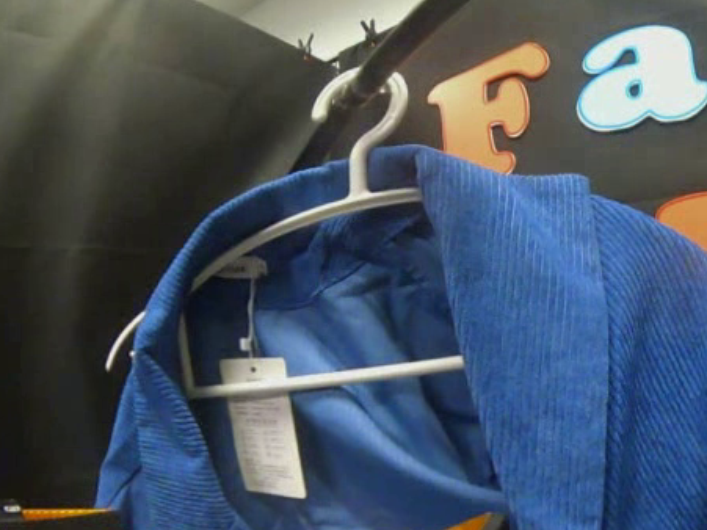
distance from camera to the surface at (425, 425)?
approximately 27.1cm
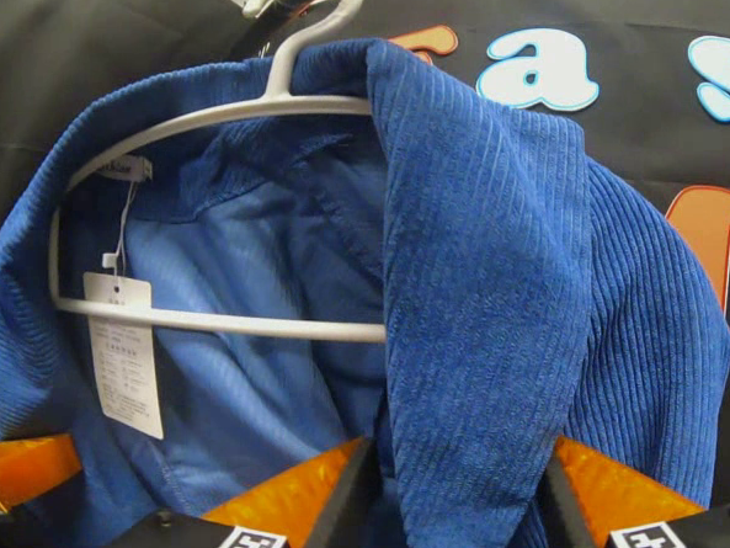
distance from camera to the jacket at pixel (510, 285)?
approximately 11.1cm
